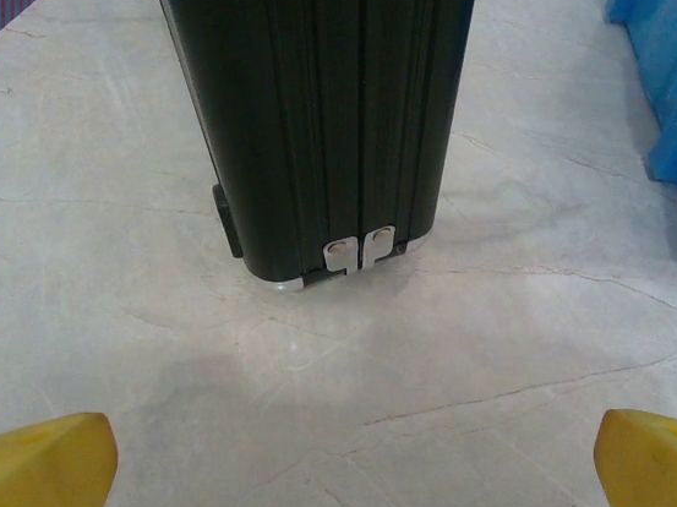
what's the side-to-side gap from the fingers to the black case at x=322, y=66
From here, 0.6 cm left.
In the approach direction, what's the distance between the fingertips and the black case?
3.7 cm.
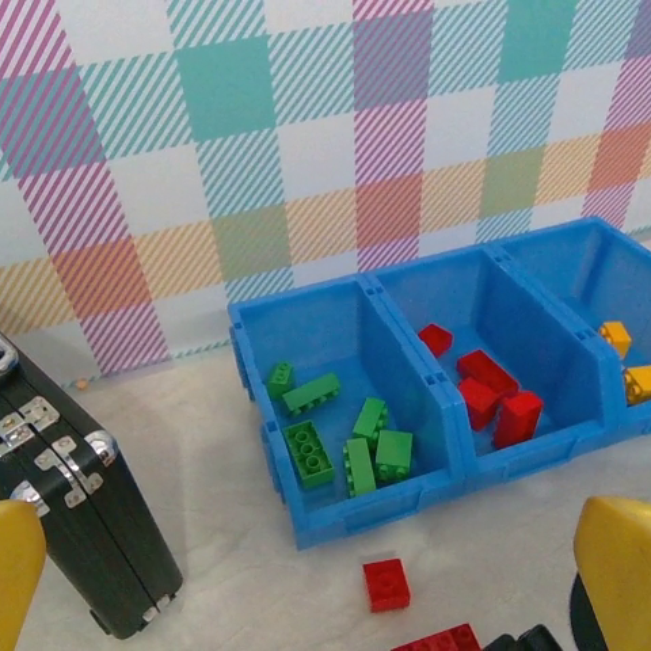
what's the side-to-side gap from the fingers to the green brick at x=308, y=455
From here, 0.5 cm right.
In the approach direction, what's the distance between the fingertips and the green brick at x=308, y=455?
34.3 cm.
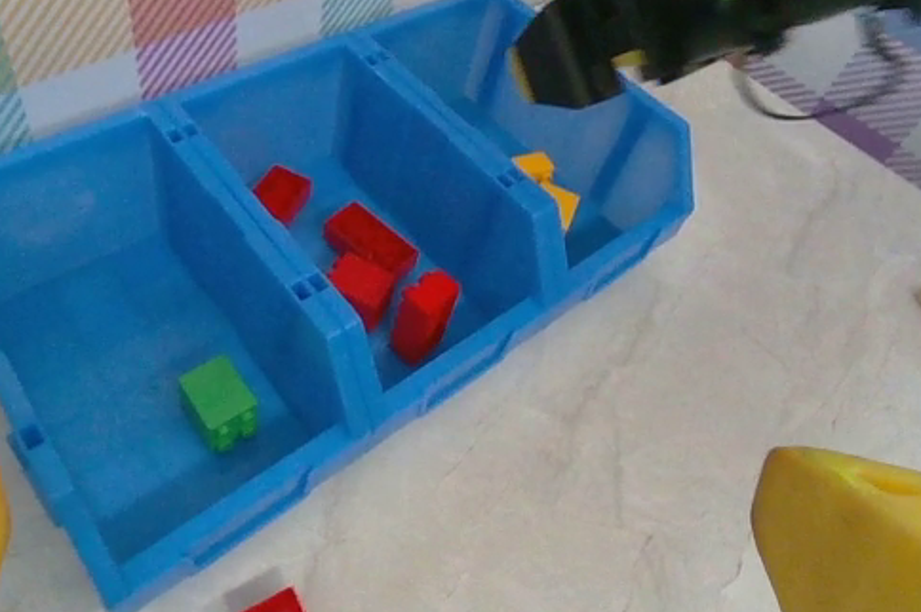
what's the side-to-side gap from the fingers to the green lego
From here, 8.7 cm left.
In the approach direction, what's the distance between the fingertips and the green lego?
26.8 cm.
